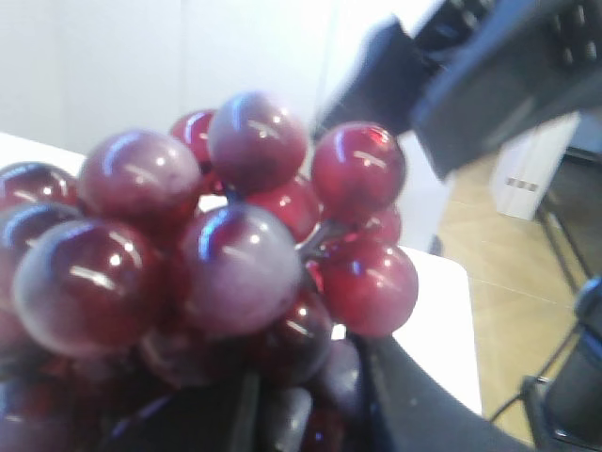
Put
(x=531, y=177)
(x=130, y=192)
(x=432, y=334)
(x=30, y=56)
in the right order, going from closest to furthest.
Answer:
(x=130, y=192) → (x=432, y=334) → (x=30, y=56) → (x=531, y=177)

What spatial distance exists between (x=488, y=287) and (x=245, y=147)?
2270 millimetres

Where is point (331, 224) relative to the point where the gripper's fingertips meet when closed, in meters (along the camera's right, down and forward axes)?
(0.004, -0.029, -0.020)

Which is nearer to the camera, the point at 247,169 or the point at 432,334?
the point at 247,169

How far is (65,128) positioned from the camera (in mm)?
678

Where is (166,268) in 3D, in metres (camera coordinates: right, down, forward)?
(-0.022, 0.010, 0.077)

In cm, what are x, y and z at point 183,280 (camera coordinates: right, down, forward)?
(-1.9, 1.1, 7.4)

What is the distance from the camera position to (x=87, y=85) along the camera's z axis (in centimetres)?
63.6

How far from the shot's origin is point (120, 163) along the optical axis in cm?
7.9

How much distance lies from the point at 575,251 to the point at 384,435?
9.887 ft

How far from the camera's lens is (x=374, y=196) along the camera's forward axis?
95mm

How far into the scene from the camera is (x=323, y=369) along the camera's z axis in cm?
8.9

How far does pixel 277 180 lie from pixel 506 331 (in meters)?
2.04

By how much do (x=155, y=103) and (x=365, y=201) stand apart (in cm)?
59.1

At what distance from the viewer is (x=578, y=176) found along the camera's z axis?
12.567 feet

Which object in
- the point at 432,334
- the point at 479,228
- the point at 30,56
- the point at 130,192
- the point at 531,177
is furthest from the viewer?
the point at 531,177

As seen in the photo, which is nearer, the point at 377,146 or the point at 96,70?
the point at 377,146

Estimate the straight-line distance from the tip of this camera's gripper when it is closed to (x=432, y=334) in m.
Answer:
0.28

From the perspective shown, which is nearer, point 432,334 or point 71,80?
point 432,334

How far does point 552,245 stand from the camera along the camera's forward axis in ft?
8.78

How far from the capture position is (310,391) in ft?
0.28

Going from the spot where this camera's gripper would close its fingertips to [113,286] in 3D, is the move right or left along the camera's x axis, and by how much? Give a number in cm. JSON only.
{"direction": "left", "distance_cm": 3.1}

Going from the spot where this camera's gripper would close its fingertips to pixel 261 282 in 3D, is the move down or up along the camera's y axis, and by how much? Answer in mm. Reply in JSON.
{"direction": "up", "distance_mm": 20}

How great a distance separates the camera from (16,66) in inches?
23.26

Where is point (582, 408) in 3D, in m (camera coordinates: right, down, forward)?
(0.286, 0.201, 0.474)

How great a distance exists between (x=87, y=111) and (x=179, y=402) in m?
0.67

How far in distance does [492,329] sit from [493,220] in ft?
3.68
